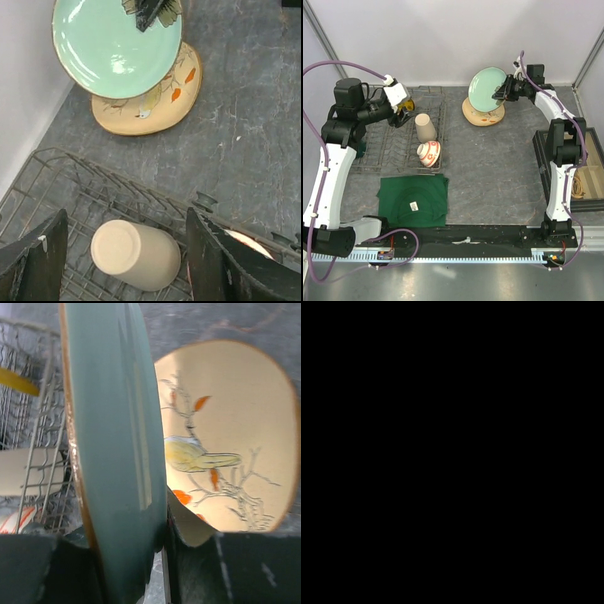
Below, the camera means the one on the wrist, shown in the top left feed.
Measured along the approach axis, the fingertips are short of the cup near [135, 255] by 9.3 cm.
